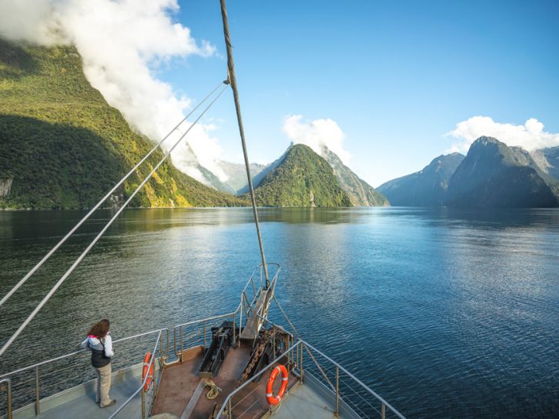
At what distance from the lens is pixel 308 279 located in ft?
105

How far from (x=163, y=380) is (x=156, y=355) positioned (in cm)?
520

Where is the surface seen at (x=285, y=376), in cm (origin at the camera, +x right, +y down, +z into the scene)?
(19, 498, 837)

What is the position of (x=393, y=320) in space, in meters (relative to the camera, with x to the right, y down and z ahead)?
(8.34, 8.15, 20.57)

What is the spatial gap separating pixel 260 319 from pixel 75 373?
33.6ft

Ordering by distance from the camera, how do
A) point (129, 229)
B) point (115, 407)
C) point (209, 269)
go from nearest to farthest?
point (115, 407)
point (209, 269)
point (129, 229)

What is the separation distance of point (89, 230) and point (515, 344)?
8176 cm

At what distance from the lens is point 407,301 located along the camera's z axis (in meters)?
24.4

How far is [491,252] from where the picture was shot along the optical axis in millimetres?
46541

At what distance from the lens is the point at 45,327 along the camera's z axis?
64.1ft

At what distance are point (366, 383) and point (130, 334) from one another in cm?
1466

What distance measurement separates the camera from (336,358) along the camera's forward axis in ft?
51.0

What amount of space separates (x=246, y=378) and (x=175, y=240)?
5468 centimetres

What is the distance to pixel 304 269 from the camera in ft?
120

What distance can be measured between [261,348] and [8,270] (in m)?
37.7

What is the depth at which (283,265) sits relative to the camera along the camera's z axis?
129 ft

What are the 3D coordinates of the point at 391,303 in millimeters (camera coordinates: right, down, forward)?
(9542, 8078, 23863)

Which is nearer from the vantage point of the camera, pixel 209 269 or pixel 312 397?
pixel 312 397

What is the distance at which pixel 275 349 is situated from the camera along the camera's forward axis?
455 inches

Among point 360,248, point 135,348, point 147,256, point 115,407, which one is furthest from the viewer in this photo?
point 360,248

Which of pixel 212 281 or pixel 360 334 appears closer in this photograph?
pixel 360 334

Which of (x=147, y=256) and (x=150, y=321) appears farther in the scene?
(x=147, y=256)

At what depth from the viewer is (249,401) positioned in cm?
885
